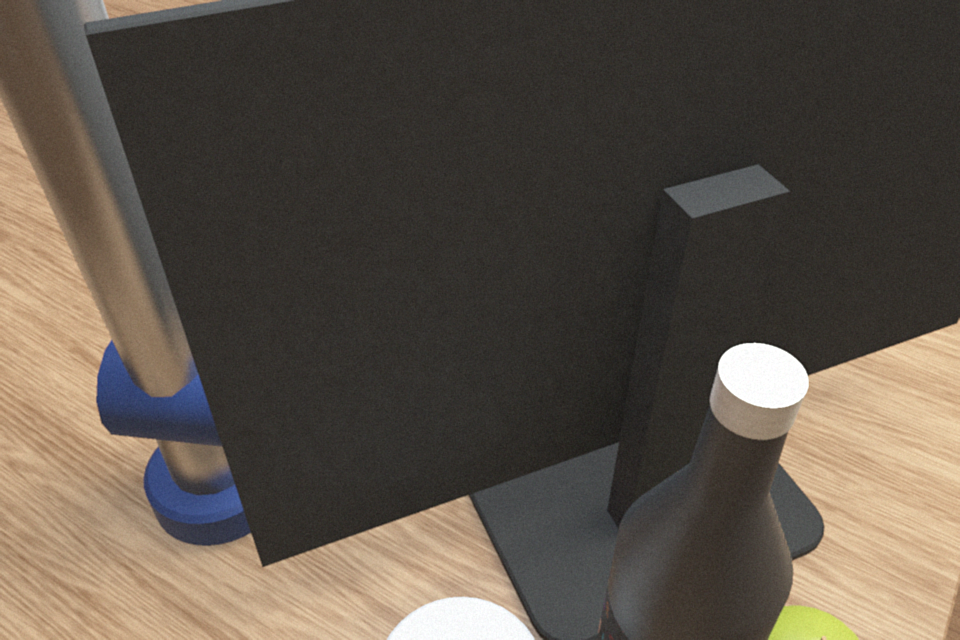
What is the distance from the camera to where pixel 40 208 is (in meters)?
0.88

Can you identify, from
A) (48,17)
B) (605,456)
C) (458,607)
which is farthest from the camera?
(605,456)

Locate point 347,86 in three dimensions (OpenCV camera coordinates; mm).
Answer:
(-49, -86, 315)

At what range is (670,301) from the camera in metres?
0.44

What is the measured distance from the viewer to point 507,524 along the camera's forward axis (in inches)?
23.30

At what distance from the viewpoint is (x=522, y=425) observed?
0.50m

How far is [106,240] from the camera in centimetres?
42.2

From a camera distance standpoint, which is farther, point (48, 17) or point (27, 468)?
point (27, 468)

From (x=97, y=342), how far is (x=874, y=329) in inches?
24.19

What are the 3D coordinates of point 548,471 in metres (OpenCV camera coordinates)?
(0.050, 0.110, 0.624)

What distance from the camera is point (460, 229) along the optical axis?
15.03 inches

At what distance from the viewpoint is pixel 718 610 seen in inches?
13.58

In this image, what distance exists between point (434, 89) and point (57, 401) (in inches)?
19.79

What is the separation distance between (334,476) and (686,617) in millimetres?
199

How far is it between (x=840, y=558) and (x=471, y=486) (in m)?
0.27

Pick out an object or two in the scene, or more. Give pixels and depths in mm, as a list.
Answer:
- monitor (528, 242): 403 mm

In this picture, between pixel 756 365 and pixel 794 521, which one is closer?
pixel 756 365

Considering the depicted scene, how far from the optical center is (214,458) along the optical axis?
0.56 metres
